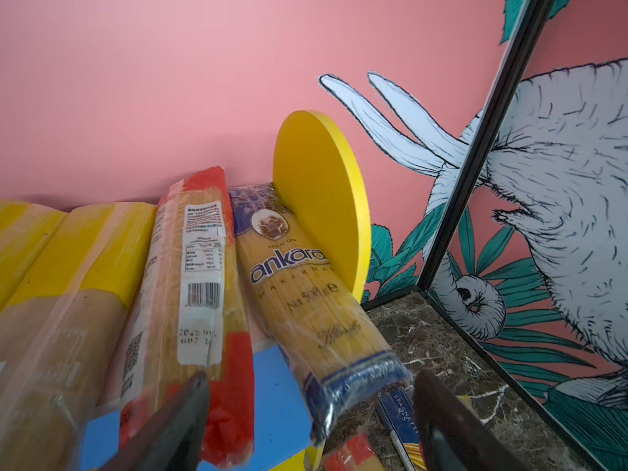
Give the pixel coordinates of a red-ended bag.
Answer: (200, 290)
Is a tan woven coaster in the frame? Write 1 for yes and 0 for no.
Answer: 0
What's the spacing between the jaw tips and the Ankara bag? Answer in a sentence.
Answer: The gap between the jaw tips and the Ankara bag is about 107 millimetres.
